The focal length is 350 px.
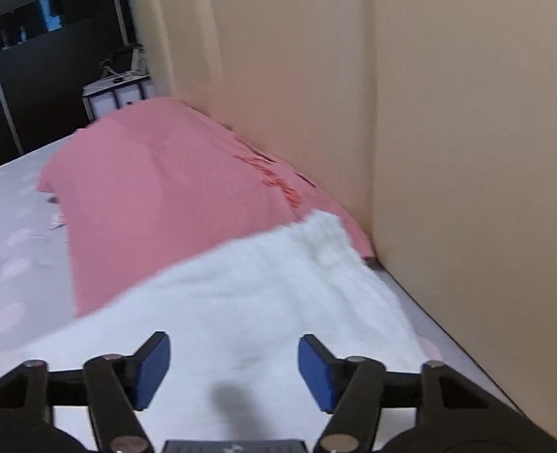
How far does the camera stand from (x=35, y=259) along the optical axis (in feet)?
1.764

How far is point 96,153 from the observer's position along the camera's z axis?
567 millimetres

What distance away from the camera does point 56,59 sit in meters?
1.782

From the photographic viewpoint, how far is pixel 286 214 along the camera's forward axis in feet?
1.281

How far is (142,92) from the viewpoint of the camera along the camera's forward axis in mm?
1507

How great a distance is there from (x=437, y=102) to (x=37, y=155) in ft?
4.348

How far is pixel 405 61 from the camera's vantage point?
1.052 feet

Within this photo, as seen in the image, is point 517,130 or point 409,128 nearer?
point 517,130

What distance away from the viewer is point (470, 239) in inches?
13.23

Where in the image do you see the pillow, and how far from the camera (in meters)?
(170,201), 0.424 meters

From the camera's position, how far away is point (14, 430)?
0.045 metres

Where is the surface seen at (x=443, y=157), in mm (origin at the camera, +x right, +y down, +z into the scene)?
(167, -71, 331)

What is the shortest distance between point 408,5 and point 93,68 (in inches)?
88.90

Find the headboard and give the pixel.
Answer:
[457, 148]

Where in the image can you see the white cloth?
(266, 297)

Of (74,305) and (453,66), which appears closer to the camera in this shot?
(453,66)

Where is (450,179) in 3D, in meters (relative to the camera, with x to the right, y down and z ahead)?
(0.175, -0.050, 0.333)

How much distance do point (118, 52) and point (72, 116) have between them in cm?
62.0

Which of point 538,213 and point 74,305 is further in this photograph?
point 74,305

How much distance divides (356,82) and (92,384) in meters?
0.415
